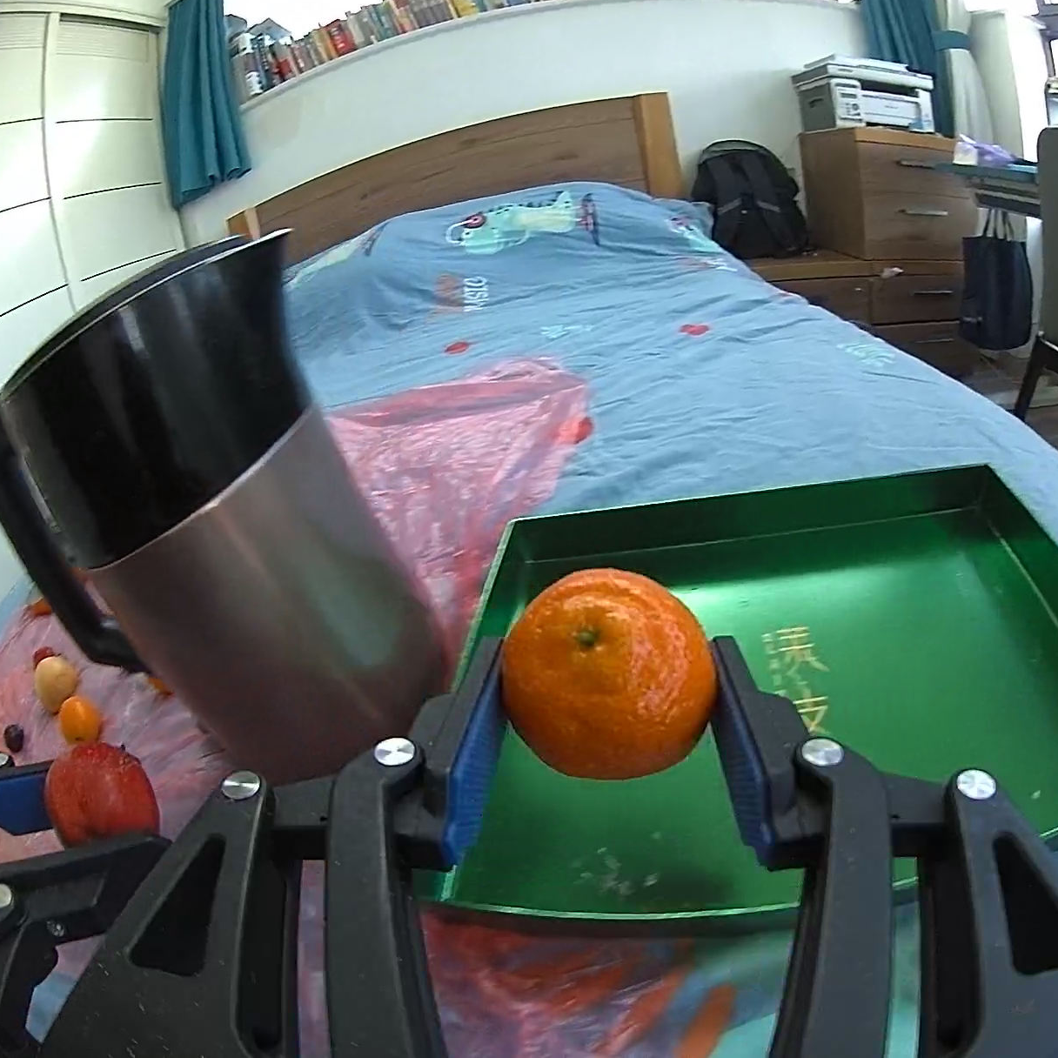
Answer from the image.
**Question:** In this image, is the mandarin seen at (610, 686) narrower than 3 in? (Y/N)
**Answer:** Y.

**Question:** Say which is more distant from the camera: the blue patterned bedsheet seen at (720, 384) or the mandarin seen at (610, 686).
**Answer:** The blue patterned bedsheet.

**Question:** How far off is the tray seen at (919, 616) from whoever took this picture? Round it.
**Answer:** Around 9 in.

